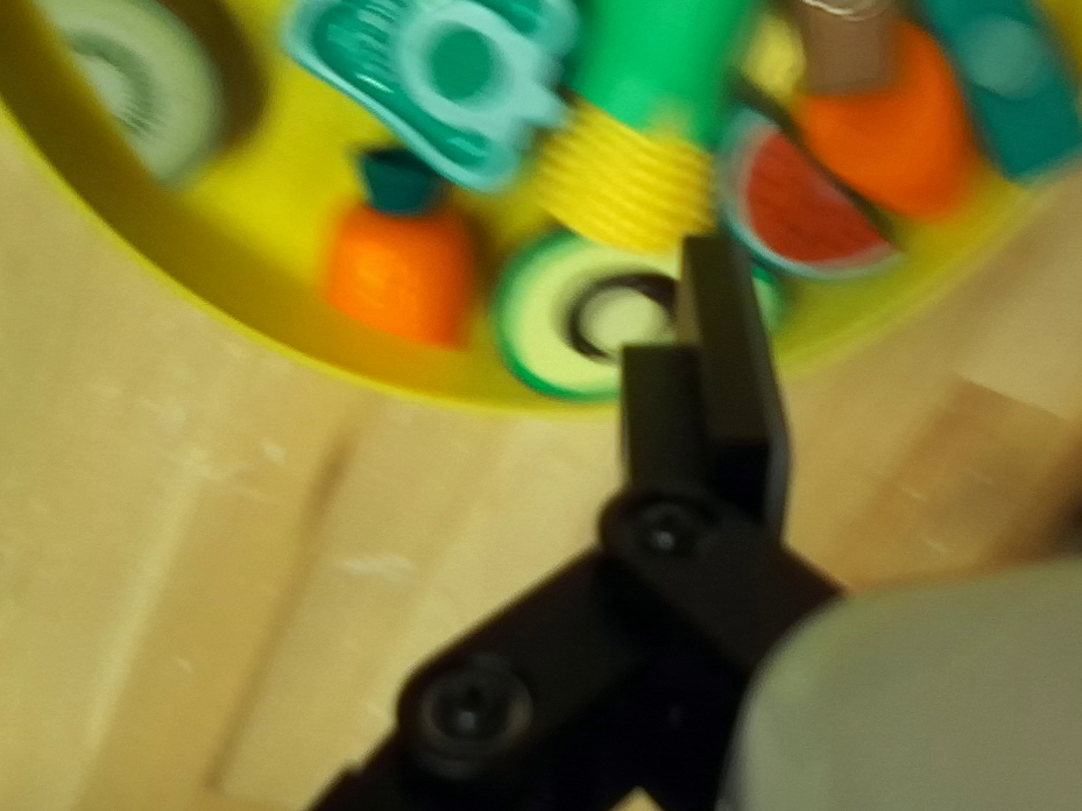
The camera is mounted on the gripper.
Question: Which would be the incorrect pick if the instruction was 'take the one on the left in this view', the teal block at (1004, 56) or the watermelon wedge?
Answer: the teal block

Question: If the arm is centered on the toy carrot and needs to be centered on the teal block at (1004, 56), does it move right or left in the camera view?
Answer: right

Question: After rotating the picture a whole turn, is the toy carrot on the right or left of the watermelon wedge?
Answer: left

